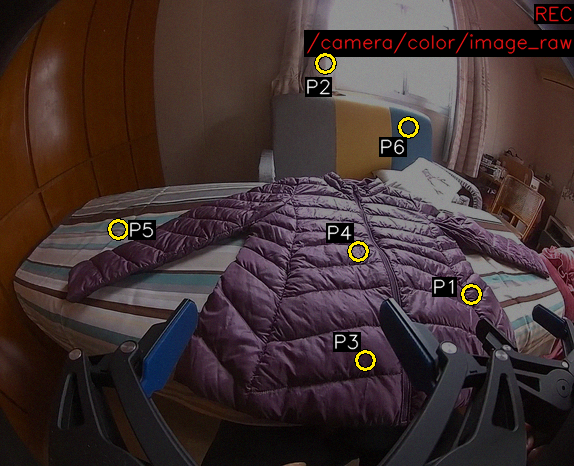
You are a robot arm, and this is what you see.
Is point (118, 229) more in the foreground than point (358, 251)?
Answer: No
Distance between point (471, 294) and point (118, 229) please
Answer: 739 millimetres
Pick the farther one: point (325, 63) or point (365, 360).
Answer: Point (325, 63)
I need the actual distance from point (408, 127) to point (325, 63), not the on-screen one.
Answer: 661 millimetres
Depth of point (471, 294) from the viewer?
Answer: 243 millimetres
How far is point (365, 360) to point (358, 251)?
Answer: 181 millimetres
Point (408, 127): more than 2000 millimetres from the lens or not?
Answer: No
